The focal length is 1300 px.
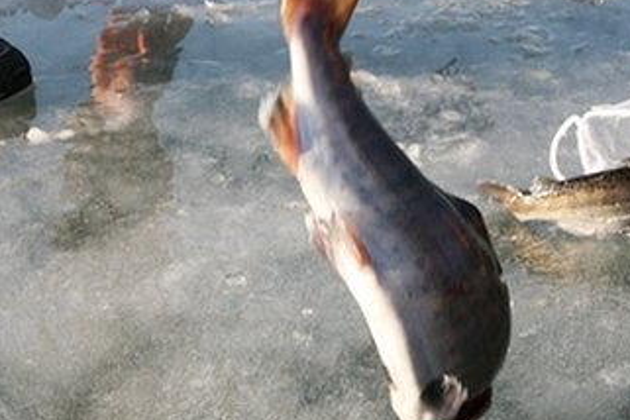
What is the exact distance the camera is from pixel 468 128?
2.81 meters

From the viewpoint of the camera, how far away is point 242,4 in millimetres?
3598

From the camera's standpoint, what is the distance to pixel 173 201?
2.62 metres

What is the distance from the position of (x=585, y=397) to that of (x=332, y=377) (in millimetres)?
387

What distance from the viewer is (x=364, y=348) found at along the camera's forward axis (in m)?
2.13

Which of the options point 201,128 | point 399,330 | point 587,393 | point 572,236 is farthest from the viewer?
point 201,128

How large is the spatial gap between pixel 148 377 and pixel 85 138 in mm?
964

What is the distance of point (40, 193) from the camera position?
2692mm

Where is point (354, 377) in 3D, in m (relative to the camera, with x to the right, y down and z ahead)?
(0.06, 0.26, 2.06)

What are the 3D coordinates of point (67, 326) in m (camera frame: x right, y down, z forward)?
(-0.43, 0.20, 2.25)

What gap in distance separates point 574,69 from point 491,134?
0.38m

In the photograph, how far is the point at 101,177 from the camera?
2.74m

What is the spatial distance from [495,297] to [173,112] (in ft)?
4.96

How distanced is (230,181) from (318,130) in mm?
980

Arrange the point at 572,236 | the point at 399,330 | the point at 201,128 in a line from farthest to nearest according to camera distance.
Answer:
the point at 201,128
the point at 572,236
the point at 399,330

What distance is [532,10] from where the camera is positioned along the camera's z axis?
338cm

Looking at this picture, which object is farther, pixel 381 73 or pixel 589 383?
pixel 381 73

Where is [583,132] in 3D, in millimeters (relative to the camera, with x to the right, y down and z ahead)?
(543, -157, 2638)

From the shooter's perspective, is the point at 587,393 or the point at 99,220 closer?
the point at 587,393

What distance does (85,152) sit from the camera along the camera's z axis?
2.86 metres

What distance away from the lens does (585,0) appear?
343cm

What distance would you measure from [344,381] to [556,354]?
343 mm

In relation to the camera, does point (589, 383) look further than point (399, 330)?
Yes
